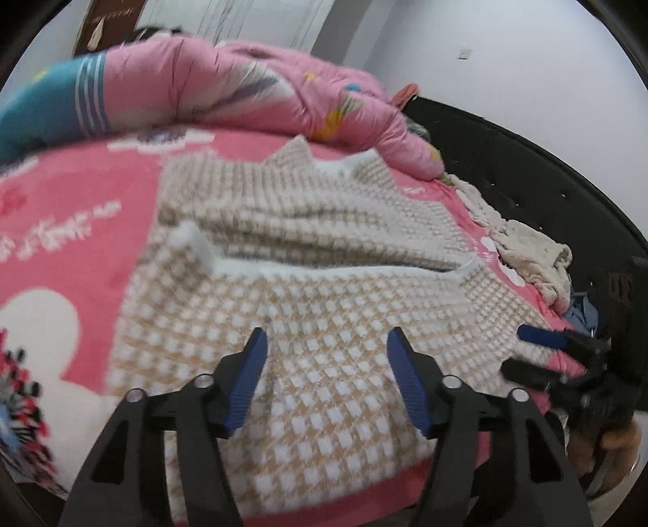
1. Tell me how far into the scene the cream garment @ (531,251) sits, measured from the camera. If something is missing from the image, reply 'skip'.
about 49.5 cm
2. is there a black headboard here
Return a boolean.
true
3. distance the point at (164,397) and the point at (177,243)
about 12.2 cm
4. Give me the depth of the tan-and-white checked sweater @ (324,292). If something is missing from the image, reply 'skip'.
about 18.1 cm
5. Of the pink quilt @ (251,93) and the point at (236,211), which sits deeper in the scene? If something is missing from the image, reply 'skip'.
the pink quilt @ (251,93)
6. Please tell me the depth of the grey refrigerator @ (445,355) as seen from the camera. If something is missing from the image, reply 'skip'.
skip
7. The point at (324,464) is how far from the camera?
about 9.7 cm
